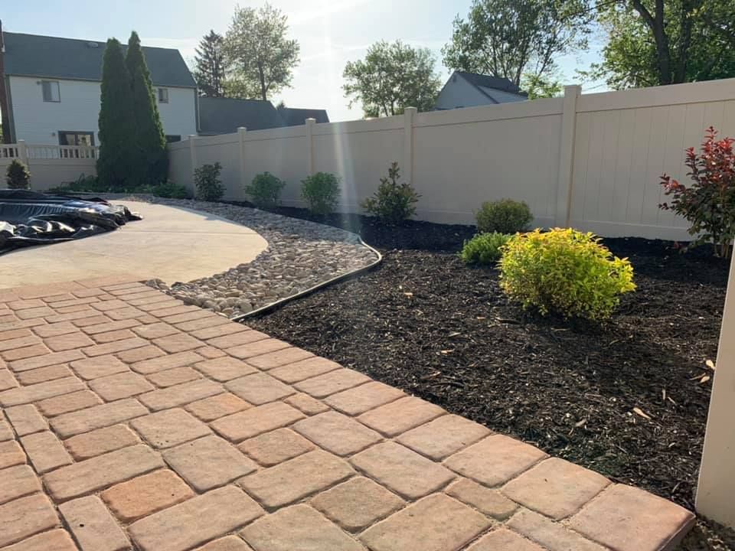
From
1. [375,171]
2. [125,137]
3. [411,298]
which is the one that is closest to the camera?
[411,298]

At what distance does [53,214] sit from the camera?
815 centimetres

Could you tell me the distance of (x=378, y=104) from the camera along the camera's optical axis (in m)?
42.1

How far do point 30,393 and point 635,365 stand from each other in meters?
3.18

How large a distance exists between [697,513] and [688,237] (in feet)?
15.8

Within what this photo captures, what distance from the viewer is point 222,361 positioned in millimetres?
3154

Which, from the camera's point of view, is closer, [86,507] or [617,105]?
[86,507]

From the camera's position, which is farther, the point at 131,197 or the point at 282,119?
the point at 282,119

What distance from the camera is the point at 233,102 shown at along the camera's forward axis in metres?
33.2

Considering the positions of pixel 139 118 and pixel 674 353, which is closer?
pixel 674 353

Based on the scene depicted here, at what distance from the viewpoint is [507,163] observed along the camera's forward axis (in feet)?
25.3

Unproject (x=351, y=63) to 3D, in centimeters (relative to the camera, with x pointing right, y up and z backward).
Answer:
(-129, 1660, -4159)

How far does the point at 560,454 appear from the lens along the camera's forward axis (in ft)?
7.09

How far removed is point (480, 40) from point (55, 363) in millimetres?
40021

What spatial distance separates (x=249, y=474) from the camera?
6.58ft

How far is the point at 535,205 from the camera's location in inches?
293

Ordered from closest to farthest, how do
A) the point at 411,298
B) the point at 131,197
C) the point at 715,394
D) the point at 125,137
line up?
the point at 715,394 < the point at 411,298 < the point at 131,197 < the point at 125,137

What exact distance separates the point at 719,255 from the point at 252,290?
4.39 metres

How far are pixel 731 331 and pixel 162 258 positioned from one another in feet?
19.3

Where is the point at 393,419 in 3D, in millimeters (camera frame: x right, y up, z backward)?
(121, -663, -2443)

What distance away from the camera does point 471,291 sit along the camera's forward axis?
4477 millimetres

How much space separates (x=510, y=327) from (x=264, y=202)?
9.32 m

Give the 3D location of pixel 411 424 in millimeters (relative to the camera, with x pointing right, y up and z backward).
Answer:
(198, -671, -2398)
